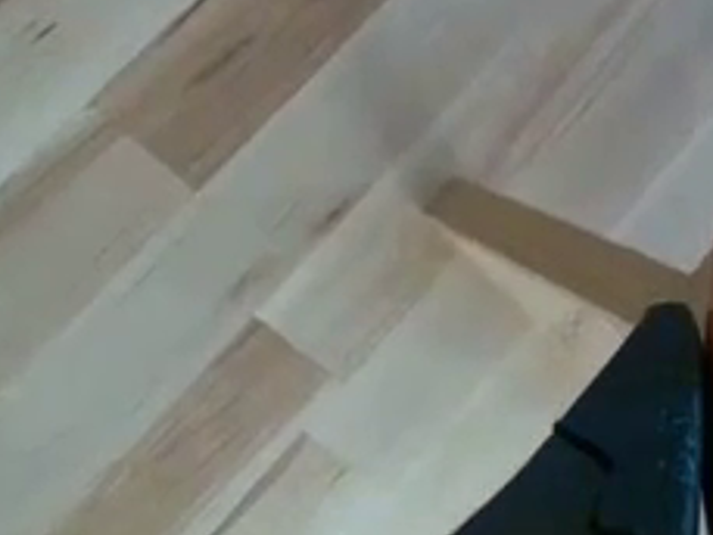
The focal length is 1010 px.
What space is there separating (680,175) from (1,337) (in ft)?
0.854

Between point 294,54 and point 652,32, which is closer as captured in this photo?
point 294,54

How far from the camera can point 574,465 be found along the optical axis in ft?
0.226

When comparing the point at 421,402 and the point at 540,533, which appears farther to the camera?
the point at 421,402

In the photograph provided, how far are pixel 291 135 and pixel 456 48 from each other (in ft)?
0.223

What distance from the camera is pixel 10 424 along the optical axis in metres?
0.358

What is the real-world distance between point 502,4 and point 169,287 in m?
0.154

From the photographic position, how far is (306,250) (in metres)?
0.374

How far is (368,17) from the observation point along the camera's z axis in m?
0.359

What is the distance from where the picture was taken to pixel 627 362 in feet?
0.281

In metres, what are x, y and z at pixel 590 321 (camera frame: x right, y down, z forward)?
(0.097, 0.023, 0.419)

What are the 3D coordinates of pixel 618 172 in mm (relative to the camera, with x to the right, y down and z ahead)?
(107, -39, 408)

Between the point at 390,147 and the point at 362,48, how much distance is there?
0.037m

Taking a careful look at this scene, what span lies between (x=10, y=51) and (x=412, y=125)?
129 mm

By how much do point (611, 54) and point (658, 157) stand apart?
51 millimetres

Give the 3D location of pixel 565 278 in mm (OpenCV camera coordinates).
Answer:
(60, 3, 291)

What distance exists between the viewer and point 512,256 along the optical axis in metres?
0.321

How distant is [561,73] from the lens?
1.275 feet

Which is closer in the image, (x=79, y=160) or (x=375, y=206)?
(x=79, y=160)

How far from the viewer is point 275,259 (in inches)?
14.62

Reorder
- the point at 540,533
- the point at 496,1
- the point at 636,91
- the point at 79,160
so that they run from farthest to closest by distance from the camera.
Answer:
the point at 636,91
the point at 496,1
the point at 79,160
the point at 540,533

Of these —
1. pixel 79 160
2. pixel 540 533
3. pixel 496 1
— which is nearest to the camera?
pixel 540 533

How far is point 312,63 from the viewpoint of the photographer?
14.04 inches
